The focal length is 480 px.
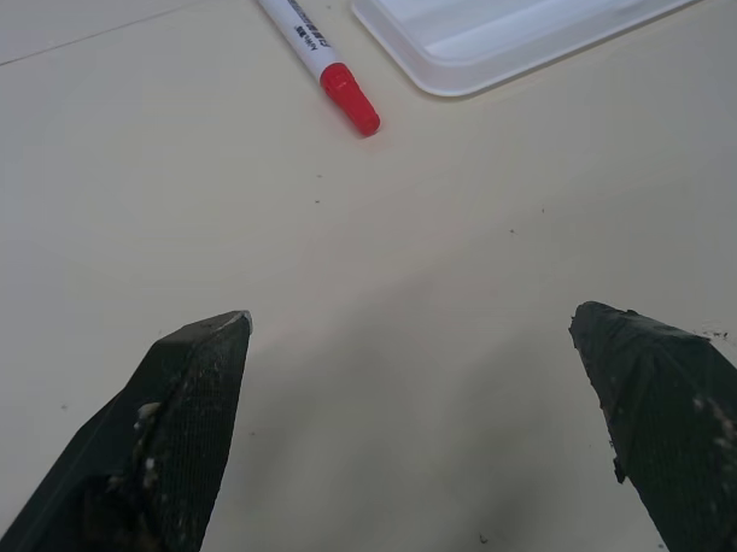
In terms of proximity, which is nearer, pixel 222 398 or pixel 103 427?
pixel 103 427

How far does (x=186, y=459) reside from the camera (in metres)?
0.069

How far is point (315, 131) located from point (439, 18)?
9.1 cm

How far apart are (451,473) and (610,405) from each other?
0.052 meters

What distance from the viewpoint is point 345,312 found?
0.154 m

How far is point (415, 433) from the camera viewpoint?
0.426 ft

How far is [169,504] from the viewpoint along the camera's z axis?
63 millimetres

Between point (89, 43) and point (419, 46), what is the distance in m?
0.165

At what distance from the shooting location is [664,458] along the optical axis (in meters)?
0.071

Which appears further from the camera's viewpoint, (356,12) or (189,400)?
(356,12)

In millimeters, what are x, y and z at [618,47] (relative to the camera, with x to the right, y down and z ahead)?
(117, -107, 221)

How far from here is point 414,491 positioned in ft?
0.401

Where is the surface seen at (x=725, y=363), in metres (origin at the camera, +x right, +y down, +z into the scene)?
(0.052, 0.013, 0.068)

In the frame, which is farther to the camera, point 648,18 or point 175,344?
point 648,18

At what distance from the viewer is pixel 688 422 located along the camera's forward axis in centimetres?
6.5

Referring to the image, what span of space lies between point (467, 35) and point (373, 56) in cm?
4.6

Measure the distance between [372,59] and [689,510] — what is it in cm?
21.3

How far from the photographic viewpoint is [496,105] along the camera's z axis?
207 mm

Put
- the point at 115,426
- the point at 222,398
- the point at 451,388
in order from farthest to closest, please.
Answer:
the point at 451,388 > the point at 222,398 > the point at 115,426

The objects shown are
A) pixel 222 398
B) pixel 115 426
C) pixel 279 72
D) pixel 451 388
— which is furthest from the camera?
pixel 279 72

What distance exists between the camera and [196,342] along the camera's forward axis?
7.6 centimetres

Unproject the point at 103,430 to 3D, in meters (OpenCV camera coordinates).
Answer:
(-0.034, 0.020, 0.061)

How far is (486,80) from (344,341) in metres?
0.139
